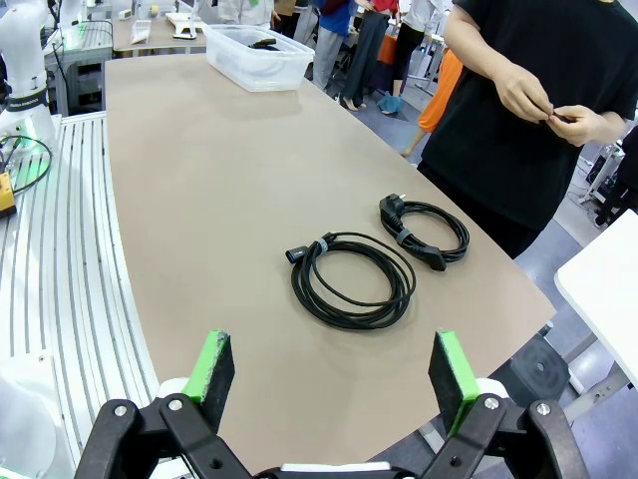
Out of pixel x=211, y=382 and pixel x=31, y=126, closest to the camera is pixel x=211, y=382.
The depth of pixel x=113, y=368 is 434 millimetres.
Of pixel x=408, y=310 and pixel x=189, y=329, the shallower in depth is pixel x=189, y=329.
